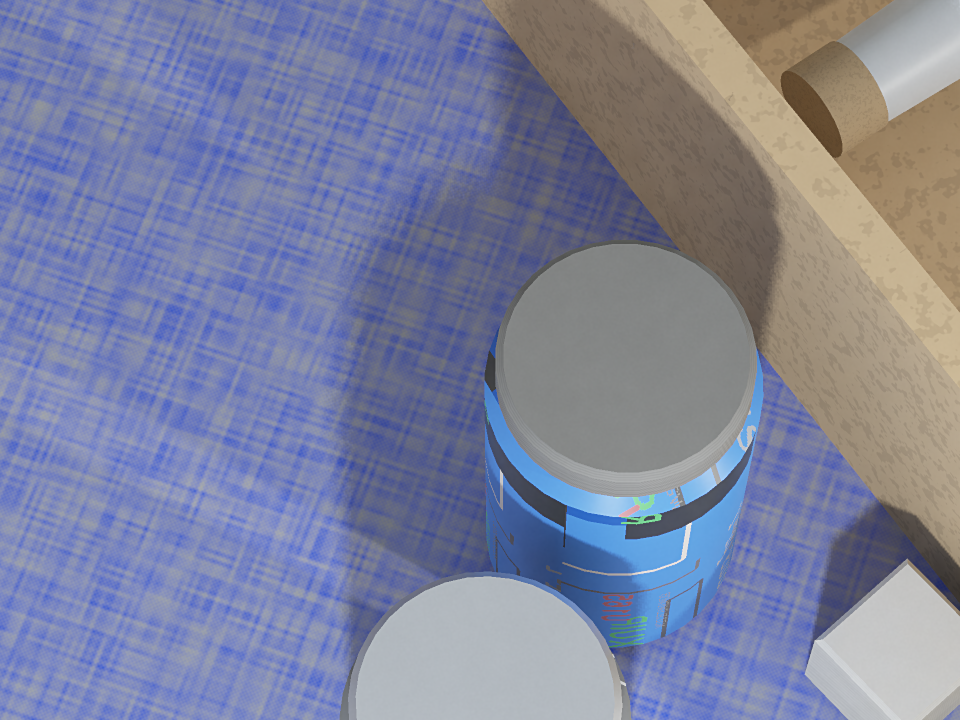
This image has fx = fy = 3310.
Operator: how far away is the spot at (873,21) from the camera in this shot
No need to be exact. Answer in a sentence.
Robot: It's roughly 977 millimetres from the lens.
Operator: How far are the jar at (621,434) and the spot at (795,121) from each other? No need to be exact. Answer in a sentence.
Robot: They're about 111 millimetres apart.
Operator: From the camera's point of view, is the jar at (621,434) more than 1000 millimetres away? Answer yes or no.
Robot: No.
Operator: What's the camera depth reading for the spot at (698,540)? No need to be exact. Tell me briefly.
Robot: 884 millimetres from the camera.
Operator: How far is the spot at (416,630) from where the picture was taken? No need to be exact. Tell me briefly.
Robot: Roughly 842 millimetres.
